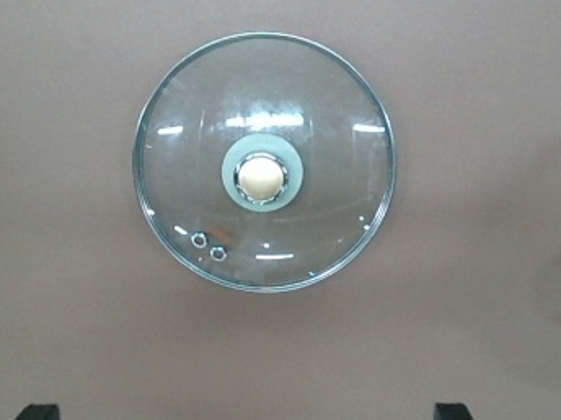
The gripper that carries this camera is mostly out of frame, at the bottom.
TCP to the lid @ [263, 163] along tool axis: 366 mm
